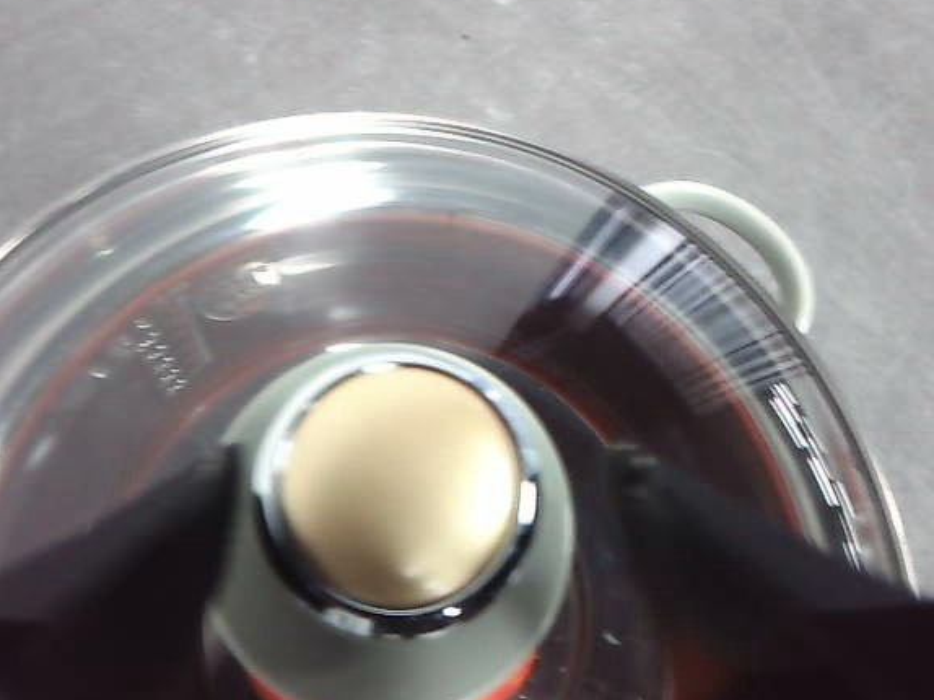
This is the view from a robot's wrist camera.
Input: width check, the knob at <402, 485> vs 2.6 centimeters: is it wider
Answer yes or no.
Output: Yes
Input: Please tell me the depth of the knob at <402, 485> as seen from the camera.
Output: Its depth is about 122 millimeters.
